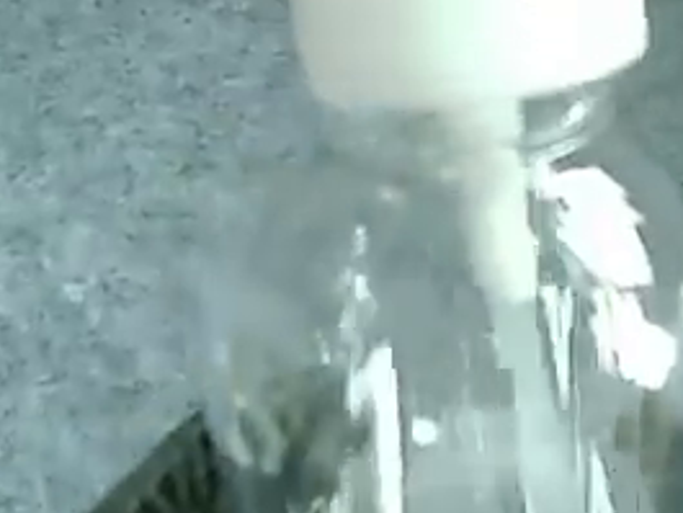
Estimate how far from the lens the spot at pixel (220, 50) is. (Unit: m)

0.345 m

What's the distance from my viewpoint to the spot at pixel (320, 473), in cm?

10.4 cm

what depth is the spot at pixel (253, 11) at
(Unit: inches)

13.8 in

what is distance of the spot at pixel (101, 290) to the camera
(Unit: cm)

30.2 cm

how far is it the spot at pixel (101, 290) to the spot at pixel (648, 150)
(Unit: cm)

14.4 cm

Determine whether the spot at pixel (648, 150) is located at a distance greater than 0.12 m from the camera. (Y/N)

Y

